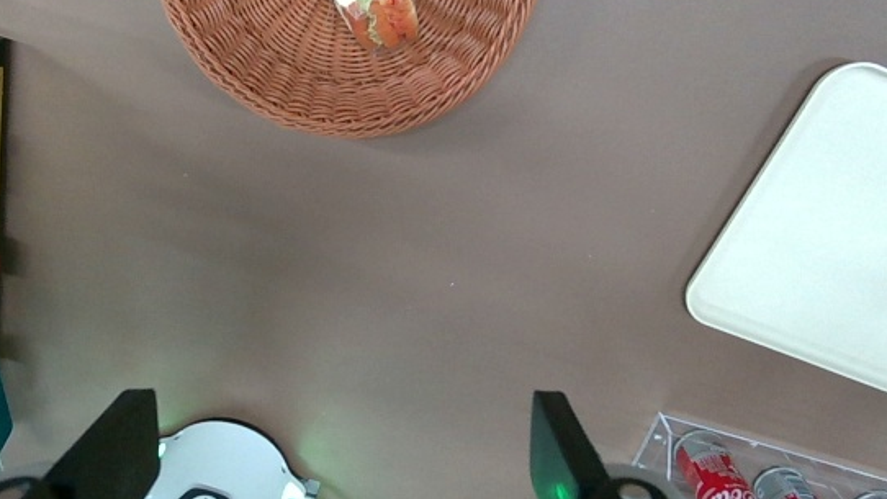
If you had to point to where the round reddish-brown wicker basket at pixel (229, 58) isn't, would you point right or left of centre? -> right
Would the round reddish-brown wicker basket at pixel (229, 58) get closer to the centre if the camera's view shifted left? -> yes
